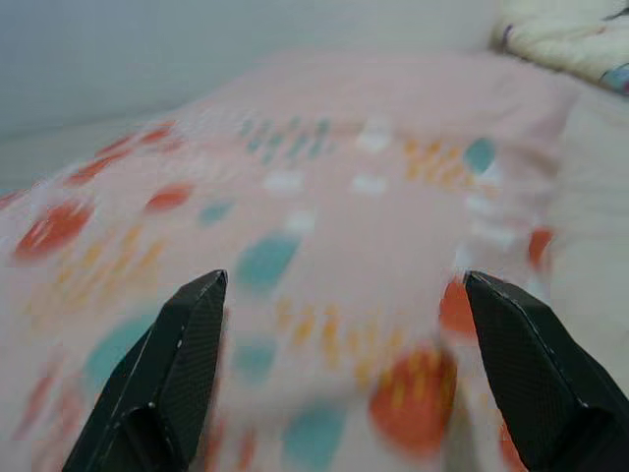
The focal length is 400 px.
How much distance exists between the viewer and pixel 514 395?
0.284ft

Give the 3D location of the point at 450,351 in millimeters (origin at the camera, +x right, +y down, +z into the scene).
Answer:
(46, 40, 133)

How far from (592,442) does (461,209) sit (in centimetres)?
14.6

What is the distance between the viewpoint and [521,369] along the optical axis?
0.084 metres

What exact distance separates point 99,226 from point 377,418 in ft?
0.501

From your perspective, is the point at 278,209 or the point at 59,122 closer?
the point at 278,209

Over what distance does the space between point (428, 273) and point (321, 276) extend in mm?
42

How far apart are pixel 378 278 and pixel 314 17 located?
0.833 metres

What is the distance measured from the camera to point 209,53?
2.818ft

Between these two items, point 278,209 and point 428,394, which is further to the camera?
point 278,209

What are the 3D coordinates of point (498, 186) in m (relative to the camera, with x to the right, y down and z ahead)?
(0.111, -0.027, 0.239)

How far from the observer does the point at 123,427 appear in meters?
0.065

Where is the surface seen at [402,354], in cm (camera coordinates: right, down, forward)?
(2.9, 4.0, 13.2)

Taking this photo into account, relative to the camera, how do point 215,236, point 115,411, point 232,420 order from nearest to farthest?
1. point 115,411
2. point 232,420
3. point 215,236

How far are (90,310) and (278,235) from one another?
7.7cm

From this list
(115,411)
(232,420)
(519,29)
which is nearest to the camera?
(115,411)

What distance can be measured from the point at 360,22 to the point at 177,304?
35.12 inches

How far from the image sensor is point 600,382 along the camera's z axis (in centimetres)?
7.0

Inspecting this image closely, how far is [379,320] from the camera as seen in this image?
0.460 feet

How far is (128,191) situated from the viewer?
220 mm

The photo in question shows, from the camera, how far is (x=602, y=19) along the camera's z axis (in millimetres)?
788

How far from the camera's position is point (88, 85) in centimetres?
86.0

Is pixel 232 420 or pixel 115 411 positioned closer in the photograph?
pixel 115 411
